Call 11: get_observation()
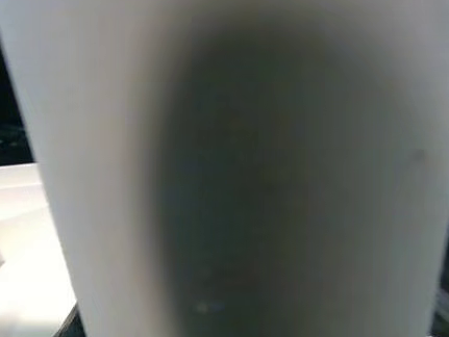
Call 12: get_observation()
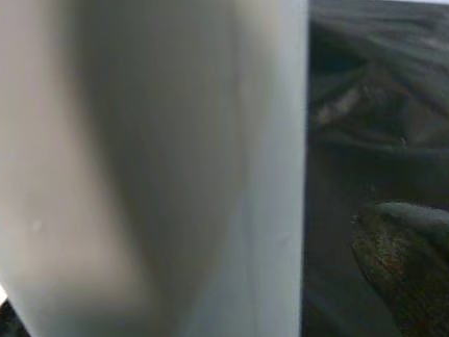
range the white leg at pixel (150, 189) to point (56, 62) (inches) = 0.6
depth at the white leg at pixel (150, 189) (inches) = 1.6
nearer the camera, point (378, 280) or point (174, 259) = point (174, 259)
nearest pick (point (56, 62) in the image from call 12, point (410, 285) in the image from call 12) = point (56, 62) in the image from call 12
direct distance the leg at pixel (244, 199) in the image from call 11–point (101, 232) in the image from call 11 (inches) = 0.8
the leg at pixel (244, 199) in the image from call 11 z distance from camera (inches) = 1.9
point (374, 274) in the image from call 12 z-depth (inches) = 3.5
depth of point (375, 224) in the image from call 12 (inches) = 3.5
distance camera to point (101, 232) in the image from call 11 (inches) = 2.1
